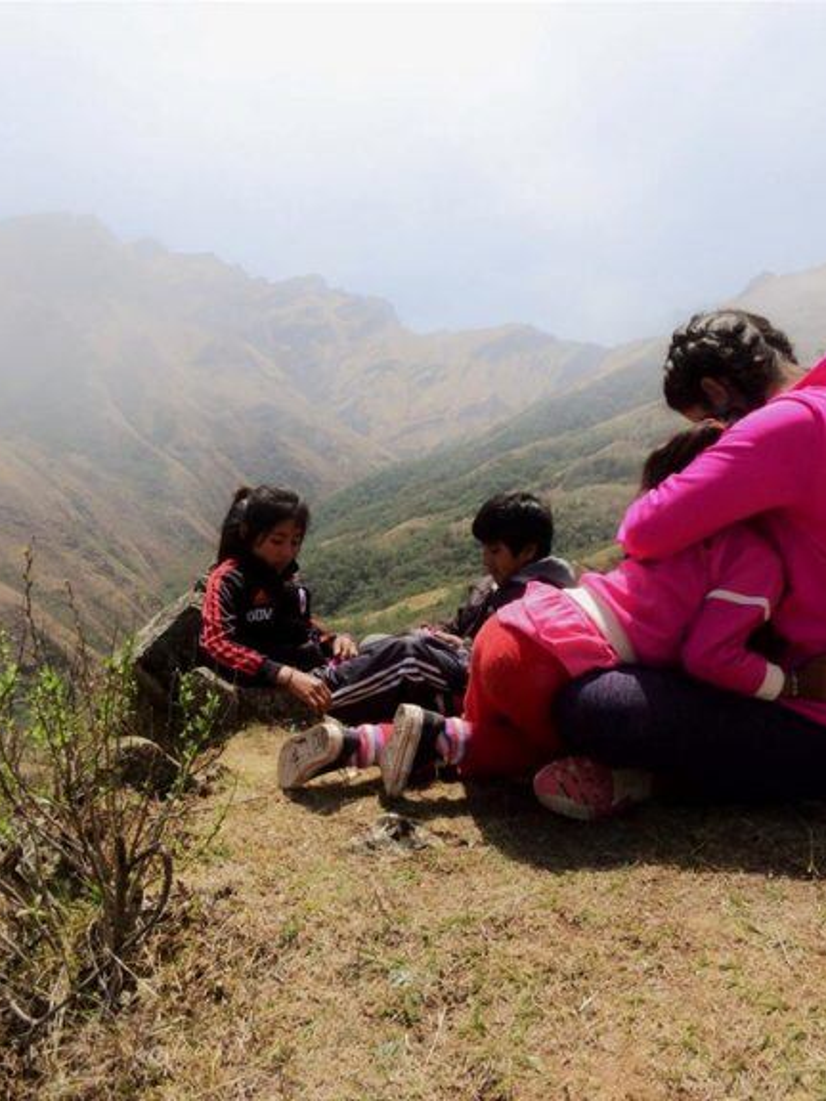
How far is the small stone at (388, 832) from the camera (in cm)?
310.4
